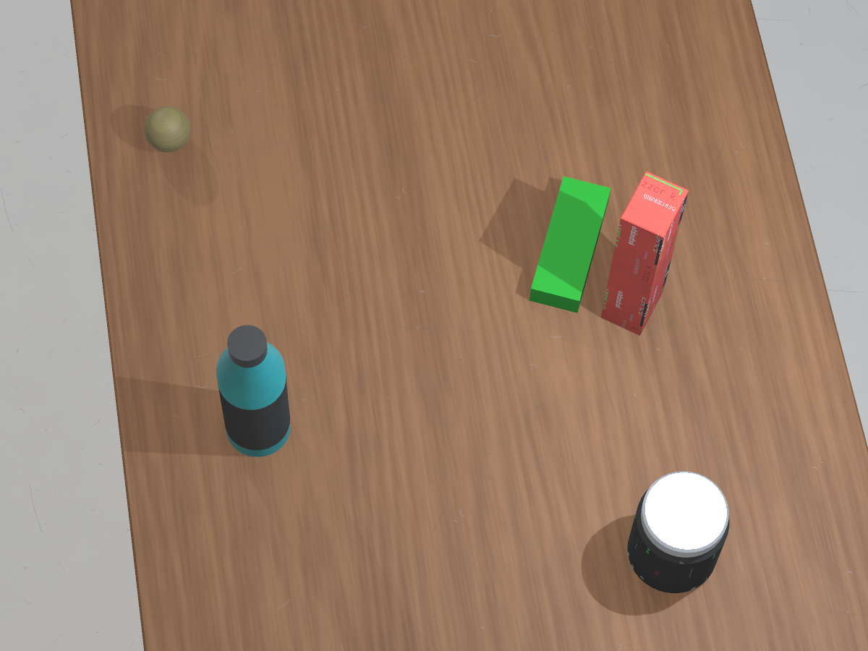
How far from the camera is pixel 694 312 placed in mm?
1937

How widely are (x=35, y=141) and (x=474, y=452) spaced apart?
3.522ft

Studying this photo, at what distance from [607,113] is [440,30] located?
0.170 meters

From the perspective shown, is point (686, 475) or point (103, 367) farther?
point (103, 367)

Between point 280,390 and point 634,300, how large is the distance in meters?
0.308

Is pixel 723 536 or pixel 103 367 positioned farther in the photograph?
pixel 103 367

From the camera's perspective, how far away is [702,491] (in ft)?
5.786

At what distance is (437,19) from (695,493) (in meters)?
0.539

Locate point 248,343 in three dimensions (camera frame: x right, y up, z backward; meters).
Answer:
(-0.141, -0.013, -1.733)

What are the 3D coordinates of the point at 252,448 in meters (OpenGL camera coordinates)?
(-0.148, -0.100, -1.856)

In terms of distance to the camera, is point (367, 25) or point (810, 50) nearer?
point (367, 25)

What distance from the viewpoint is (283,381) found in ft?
5.838

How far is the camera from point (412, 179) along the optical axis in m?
1.986

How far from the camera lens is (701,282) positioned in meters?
1.949

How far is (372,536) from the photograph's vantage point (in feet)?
6.058

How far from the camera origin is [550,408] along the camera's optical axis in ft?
6.223

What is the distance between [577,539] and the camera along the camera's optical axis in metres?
1.848

